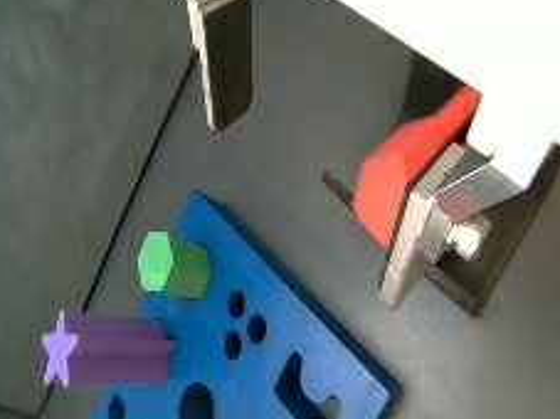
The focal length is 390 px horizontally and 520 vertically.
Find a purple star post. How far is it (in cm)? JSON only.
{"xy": [82, 351], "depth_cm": 28.5}
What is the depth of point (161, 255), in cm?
31.4
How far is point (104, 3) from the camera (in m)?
0.42
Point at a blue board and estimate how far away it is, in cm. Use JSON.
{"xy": [265, 410], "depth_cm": 31.0}
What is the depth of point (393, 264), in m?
0.13
